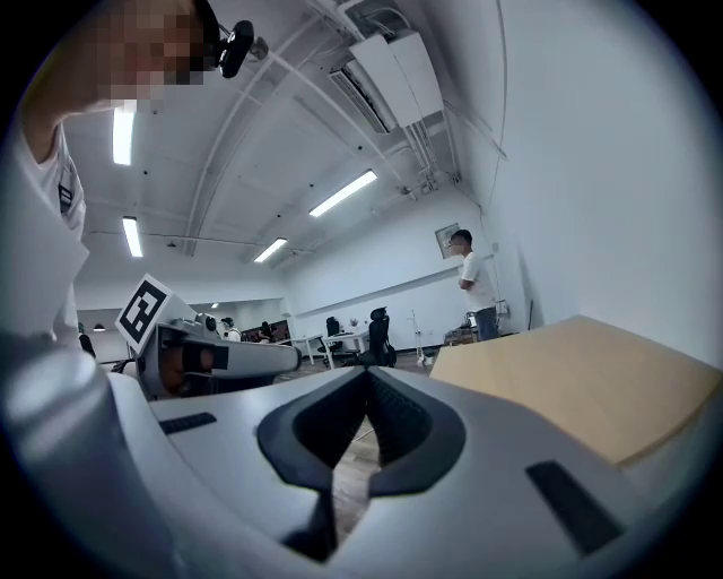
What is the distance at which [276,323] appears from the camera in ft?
18.070

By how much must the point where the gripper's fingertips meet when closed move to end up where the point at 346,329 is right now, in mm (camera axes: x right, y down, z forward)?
(-496, 1081, 4193)

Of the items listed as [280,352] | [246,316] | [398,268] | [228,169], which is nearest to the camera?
[280,352]

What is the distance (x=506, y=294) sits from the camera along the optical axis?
246.1 cm

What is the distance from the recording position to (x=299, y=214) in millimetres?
3111

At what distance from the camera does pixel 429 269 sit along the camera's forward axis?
312.0cm

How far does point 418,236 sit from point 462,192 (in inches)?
47.27

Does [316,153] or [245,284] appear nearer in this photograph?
[316,153]

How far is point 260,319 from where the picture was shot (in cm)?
539.9

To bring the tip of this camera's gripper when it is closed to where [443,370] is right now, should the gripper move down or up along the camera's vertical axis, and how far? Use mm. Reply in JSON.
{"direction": "down", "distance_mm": 400}

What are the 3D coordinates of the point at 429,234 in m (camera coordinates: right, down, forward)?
(1.228, -0.979, 3.086)

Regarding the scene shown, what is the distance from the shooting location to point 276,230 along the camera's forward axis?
3460 mm

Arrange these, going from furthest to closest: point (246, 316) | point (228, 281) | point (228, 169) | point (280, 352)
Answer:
point (246, 316) > point (228, 281) > point (228, 169) > point (280, 352)

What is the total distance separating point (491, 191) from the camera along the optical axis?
166.7 cm

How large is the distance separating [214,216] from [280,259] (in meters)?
2.475

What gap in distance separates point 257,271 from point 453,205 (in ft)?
17.979

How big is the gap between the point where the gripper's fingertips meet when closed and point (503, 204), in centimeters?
229.8

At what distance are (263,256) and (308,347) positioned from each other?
262.9 centimetres

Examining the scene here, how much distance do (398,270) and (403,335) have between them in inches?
54.15

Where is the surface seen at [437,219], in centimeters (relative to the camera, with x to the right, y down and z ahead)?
(137.1, -125.3, 299.3)

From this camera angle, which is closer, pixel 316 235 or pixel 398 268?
pixel 398 268

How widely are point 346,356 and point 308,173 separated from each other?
400.2 centimetres

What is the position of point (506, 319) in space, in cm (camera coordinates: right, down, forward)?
(244.2, 58.6, 243.7)

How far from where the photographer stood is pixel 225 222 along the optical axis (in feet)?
9.383

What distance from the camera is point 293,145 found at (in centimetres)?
188.1

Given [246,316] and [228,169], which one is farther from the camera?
[246,316]

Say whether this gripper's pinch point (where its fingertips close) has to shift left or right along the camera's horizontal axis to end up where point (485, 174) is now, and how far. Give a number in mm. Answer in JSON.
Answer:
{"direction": "right", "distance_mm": 1463}
